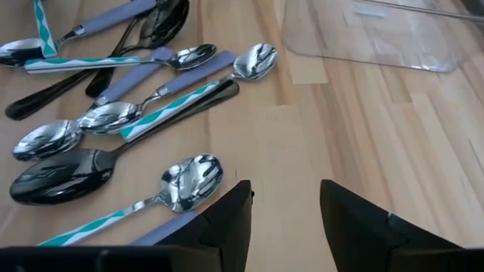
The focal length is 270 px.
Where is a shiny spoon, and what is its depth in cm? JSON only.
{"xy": [189, 57], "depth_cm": 28.5}
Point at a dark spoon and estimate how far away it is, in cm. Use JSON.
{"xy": [167, 17], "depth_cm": 29.1}
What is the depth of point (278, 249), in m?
0.226
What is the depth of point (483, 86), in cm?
34.0
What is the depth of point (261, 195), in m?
0.244
